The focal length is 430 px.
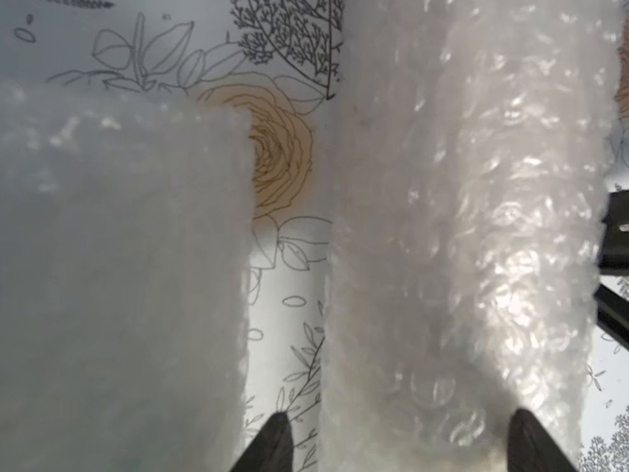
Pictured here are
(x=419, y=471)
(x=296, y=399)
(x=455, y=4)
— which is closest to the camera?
(x=455, y=4)

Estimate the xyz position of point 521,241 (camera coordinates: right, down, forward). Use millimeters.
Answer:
(45, 1, 89)

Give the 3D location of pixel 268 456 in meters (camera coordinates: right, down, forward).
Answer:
(-0.007, 0.037, 0.086)

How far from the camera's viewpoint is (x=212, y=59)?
0.416ft

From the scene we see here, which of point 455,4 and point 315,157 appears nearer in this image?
point 455,4

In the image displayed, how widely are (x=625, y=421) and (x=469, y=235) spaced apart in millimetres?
169

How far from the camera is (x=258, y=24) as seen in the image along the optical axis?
0.126 metres

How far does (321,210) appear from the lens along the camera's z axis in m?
0.142

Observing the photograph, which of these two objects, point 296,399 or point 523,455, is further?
point 296,399

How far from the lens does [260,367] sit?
0.491ft

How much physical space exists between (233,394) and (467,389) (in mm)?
82

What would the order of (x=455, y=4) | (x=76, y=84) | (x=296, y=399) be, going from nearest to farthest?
1. (x=455, y=4)
2. (x=76, y=84)
3. (x=296, y=399)

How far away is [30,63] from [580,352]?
0.153 meters

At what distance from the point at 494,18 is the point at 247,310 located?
0.106 meters

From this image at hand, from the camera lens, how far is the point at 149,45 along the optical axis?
12.4 cm

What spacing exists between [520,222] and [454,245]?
0.015m

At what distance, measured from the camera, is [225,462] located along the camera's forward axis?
15.4 cm

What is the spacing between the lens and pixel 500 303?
91 millimetres

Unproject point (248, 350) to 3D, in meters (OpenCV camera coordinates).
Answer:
(-0.019, 0.033, 0.148)

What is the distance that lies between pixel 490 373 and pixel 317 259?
0.067 m

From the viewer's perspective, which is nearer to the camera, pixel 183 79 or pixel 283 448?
pixel 283 448

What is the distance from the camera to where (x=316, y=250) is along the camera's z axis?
144 mm

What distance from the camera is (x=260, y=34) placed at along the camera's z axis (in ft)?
0.417
